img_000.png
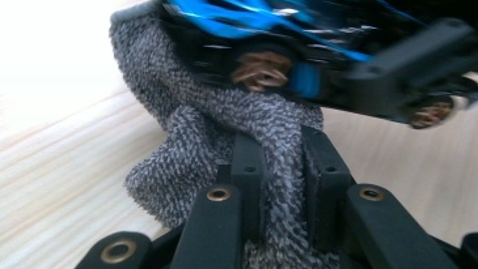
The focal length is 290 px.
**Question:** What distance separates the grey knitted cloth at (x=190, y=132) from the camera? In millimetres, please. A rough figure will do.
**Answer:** 106 mm

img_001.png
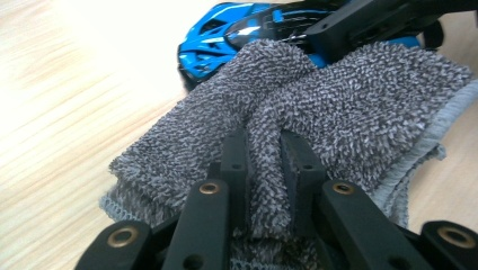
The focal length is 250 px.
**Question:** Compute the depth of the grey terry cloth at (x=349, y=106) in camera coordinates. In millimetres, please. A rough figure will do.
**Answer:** 88 mm

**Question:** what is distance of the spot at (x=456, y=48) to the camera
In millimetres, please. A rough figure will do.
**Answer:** 168 mm

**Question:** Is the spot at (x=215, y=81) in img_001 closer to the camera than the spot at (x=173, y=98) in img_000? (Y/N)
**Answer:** Y

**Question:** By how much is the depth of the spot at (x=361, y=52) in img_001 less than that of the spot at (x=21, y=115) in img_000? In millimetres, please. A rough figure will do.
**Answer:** 70 mm

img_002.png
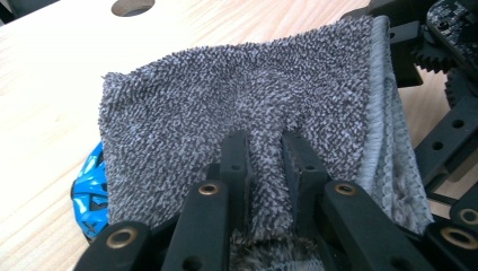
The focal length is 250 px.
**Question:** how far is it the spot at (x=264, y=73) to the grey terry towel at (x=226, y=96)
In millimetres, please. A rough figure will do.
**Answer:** 26 mm

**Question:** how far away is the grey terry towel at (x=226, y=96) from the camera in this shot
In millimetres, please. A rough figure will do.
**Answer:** 124 mm

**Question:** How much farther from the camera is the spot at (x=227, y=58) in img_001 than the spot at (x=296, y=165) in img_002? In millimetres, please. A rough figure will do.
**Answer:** 61 mm

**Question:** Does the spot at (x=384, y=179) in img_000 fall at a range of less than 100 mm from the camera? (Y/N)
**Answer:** N

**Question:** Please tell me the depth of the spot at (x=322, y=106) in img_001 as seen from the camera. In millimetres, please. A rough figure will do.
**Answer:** 89 mm

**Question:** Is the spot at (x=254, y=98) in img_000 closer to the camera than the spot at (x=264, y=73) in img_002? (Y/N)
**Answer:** Y

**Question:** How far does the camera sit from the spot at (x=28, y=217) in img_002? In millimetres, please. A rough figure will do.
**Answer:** 145 mm

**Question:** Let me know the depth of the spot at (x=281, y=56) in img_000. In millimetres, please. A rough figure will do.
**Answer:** 98 mm

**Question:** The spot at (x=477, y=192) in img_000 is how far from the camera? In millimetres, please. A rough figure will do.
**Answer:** 214 mm

